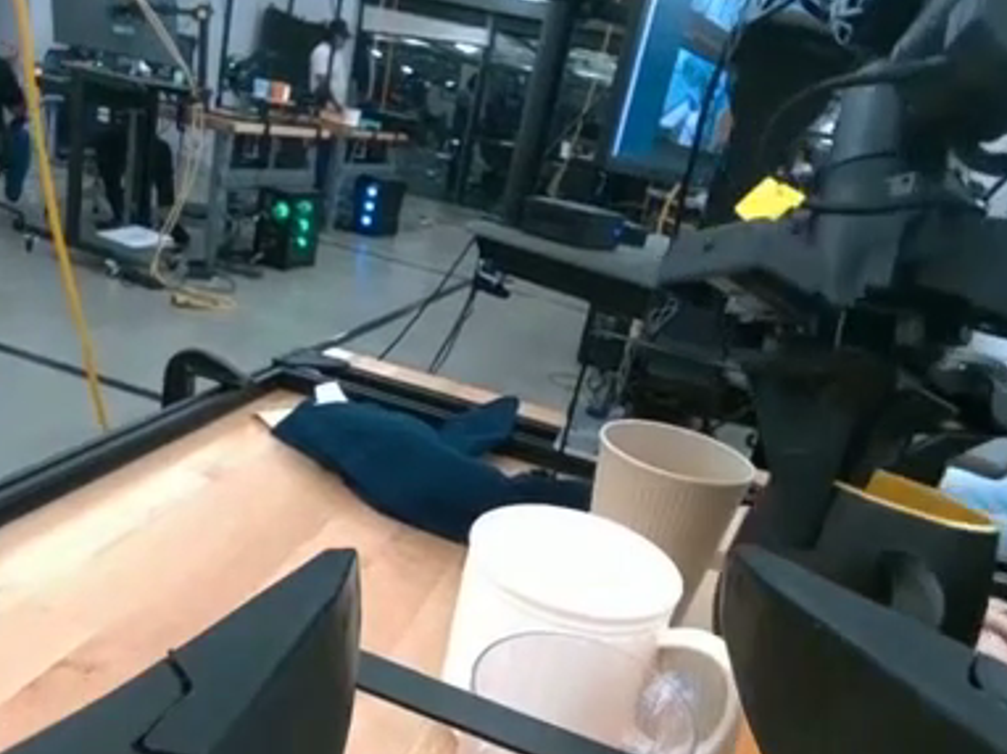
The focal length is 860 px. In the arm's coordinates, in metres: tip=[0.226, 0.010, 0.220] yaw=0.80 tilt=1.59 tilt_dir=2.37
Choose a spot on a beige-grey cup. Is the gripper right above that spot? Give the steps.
Beige-grey cup: at (676, 499)
Spot straight below the gripper: below the image
Gap right in the image ≈ 0.107 m
Gap up in the image ≈ 0.274 m
Image right, in the arm's axes = (cos(yaw), sin(yaw)) = (cos(0.80), sin(0.80)) = (0.697, 0.717)
Image up, in the arm's axes = (-sin(yaw), cos(yaw)) = (-0.717, 0.697)
Move = gap right × image right + gap up × image up = 0.107 × (0.697, 0.717) + 0.274 × (-0.717, 0.697) = (-0.122, 0.268) m
New position = tip + move = (0.226, 0.010) + (-0.122, 0.268) = (0.104, 0.278) m
Length of the move = √((-0.122)² + 0.268²) = 0.294 m
Lined up (within 0.02 m)? 0.294 ≥ 0.02, so no
